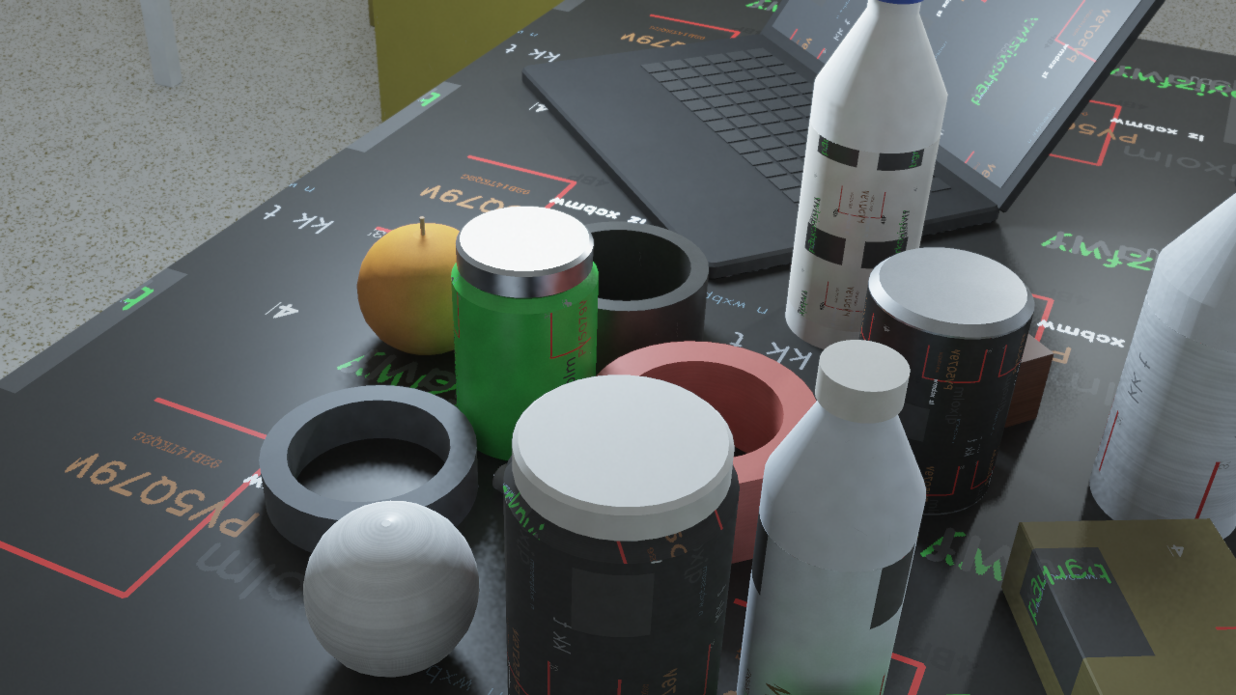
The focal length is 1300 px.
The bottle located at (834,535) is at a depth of 441 mm.
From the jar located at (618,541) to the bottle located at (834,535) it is 74 mm.
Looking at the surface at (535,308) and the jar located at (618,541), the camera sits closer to the jar located at (618,541).
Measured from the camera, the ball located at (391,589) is 491 mm away.
